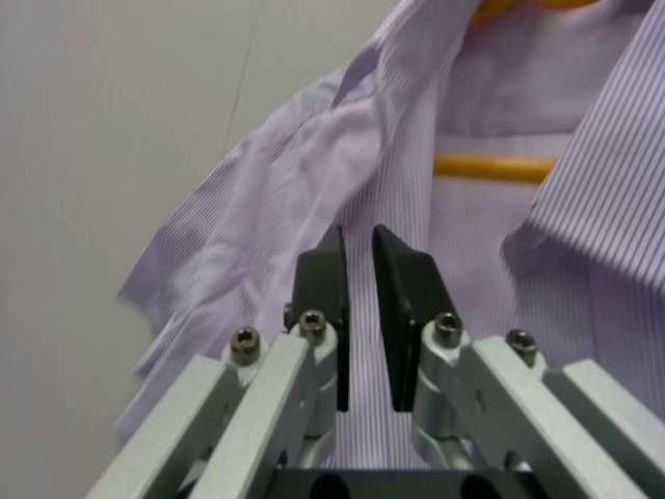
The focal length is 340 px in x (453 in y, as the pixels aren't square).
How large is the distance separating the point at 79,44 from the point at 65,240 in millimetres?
155

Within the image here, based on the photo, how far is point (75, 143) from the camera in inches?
13.82

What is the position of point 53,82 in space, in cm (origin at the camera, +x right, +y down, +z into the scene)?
(-28.5, -13.0, 34.5)

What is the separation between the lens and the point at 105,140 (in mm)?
358

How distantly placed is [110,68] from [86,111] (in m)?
0.043

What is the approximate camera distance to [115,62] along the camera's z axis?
35.5 cm

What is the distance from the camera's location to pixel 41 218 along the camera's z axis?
0.350 meters

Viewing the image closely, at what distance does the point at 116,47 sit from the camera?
1.161ft

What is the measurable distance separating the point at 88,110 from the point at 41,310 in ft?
0.540

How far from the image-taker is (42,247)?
0.353 meters

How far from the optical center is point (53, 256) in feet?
1.164

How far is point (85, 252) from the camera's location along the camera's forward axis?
14.11 inches

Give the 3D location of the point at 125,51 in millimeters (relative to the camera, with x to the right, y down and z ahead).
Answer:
(-218, -159, 357)

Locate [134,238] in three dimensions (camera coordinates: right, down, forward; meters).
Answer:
(-0.213, -0.010, 0.366)

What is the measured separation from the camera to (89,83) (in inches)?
13.78
